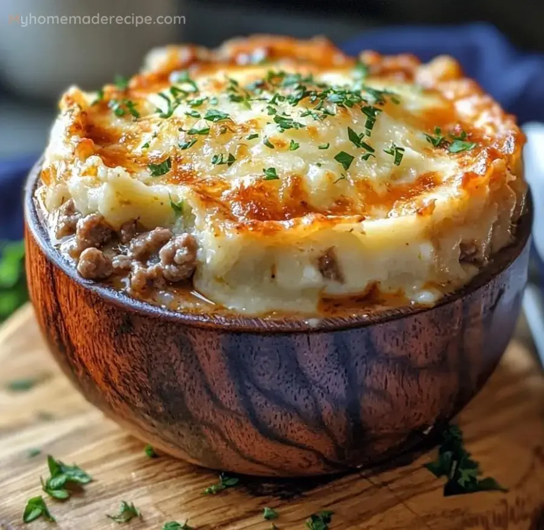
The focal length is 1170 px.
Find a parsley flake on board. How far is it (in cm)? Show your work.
Position in the image: (459, 467)
Endpoints: (442, 433), (477, 491)
Apparent size = sqrt((477 - 442)**2 + (491 - 433)**2) = 68 px
True size ~ 2.0 cm
Depth = focal length * true size / apparent size = 1170 * 2.0 / 68 = 34.4 cm
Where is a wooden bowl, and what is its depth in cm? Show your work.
Position in the image: (272, 366)
Endpoints: (54, 355), (487, 377)
Apparent size = sqrt((487 - 54)**2 + (377 - 355)**2) = 434 px
True size ~ 11.4 cm
Depth = focal length * true size / apparent size = 1170 * 11.4 / 434 = 30.7 cm
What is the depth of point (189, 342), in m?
0.293
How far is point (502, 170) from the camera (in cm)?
31.8
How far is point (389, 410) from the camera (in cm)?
31.1
